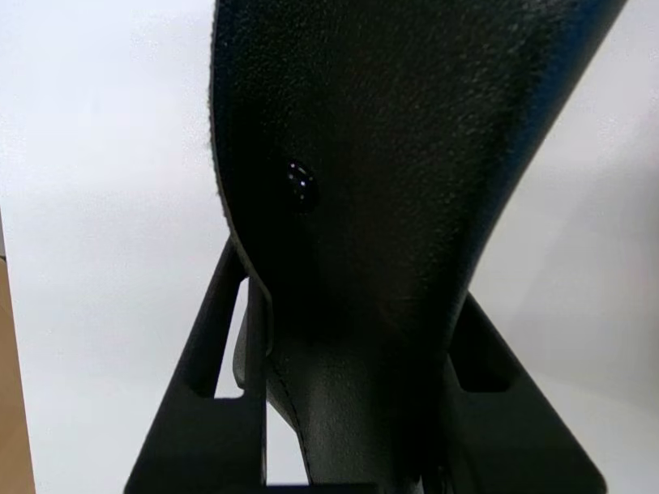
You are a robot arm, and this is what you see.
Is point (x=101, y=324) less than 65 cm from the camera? Yes.
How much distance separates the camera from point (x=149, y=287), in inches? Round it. 10
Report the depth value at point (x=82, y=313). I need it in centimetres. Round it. 28
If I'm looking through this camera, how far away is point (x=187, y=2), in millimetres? 238
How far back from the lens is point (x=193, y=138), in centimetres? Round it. 25
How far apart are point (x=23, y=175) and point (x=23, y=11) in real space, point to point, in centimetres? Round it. 9
